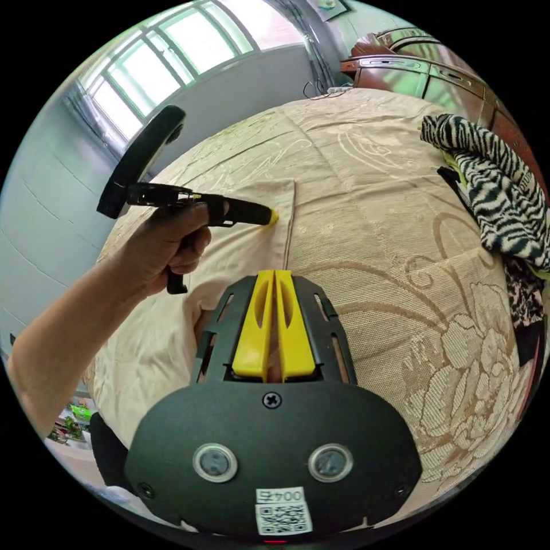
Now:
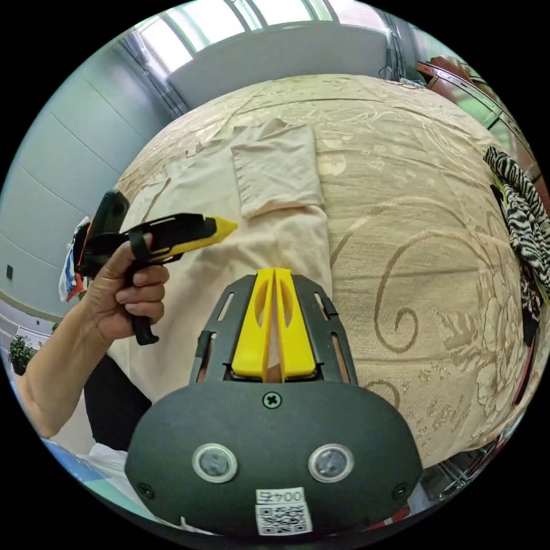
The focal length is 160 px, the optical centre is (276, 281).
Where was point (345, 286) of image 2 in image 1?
hidden
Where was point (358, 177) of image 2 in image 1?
[233, 268]
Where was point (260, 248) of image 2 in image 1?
[165, 360]
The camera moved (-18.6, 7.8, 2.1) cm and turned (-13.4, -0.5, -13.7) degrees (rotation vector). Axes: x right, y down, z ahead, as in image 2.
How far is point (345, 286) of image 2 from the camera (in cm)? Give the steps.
In image 1: hidden, so can't triangulate
Estimated depth ≈ 17.6 cm
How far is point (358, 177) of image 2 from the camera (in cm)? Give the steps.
In image 1: (233, 268)
Lens distortion: too large to triangulate
Estimated depth ≈ 21.0 cm
